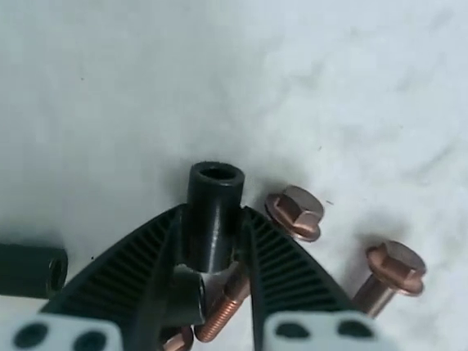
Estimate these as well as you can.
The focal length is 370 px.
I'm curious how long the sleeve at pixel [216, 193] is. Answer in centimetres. About 3.6 cm
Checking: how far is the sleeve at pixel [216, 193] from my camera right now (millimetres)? About 111 mm
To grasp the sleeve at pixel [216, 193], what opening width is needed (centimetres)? About 1.6 cm
